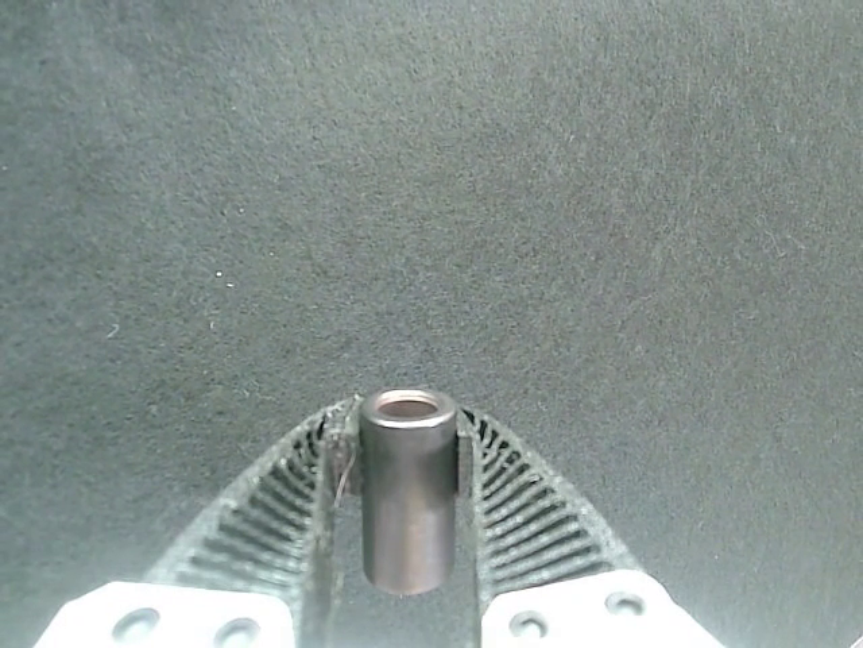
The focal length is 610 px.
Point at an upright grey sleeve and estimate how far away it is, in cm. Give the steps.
Pixel: (407, 501)
Endpoints: (407, 390), (407, 594)
Span in the image = 594 - 390 = 204 px
Real span ≈ 4.1 cm
Distance = focal length · real span / span in the image = 610 · 4.1 / 204 = 12.3 cm
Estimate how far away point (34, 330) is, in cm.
15.2
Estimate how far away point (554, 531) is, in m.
0.092
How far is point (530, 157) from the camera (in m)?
0.225
